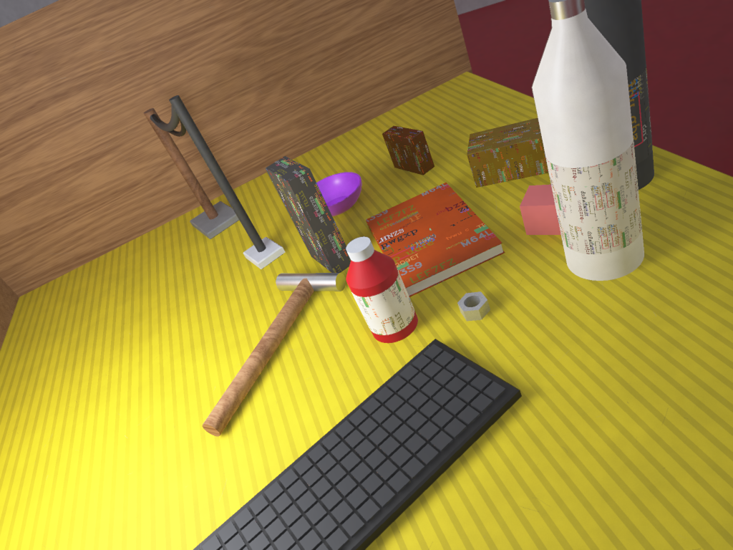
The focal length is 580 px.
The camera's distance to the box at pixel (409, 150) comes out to 1.01 m.
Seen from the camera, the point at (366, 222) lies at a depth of 0.97 m.
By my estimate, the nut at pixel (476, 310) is 0.68 m from the camera.
